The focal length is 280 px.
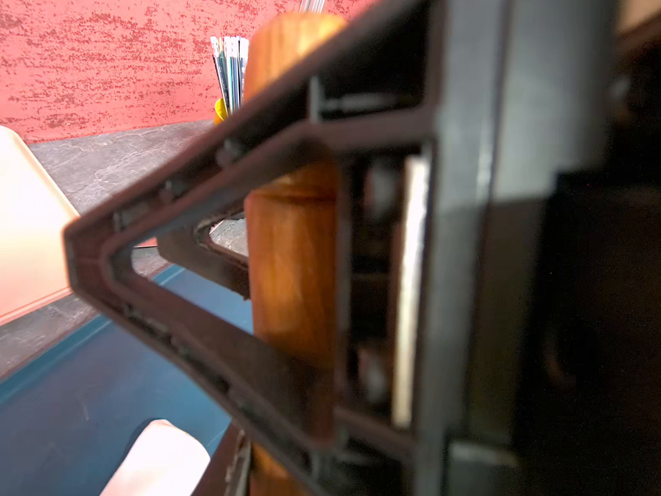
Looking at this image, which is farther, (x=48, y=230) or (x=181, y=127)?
(x=181, y=127)

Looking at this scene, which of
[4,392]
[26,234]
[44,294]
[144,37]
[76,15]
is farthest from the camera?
[144,37]

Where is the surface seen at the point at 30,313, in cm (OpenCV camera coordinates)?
(-26.6, 5.4, 22.6)

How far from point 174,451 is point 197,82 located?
1.771 feet

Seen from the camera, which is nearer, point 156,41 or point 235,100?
point 235,100

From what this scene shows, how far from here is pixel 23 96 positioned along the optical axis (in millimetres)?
323

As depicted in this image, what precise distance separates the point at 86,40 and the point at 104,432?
0.436 metres

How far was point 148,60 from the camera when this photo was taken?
0.415 metres

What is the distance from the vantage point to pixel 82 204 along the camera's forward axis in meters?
0.311

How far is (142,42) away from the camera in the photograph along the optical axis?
0.394 meters

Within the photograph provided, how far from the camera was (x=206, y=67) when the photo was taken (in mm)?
501

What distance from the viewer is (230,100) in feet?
1.195

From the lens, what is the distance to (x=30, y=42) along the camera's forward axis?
30.0cm

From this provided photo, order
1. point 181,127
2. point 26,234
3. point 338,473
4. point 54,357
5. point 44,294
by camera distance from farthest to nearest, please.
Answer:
point 181,127
point 26,234
point 44,294
point 54,357
point 338,473

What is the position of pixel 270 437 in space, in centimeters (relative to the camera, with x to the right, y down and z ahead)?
(-0.9, 2.7, 4.3)

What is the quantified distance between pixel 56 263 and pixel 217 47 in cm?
29.0

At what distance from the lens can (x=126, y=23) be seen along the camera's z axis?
1.196 ft

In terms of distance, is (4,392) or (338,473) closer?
(338,473)

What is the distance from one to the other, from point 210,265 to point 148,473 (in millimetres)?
202

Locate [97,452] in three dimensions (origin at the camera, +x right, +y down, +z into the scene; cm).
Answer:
(-17.0, 14.0, 19.1)

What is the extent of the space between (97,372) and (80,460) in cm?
5.9

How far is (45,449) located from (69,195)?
259mm

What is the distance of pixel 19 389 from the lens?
0.191 metres
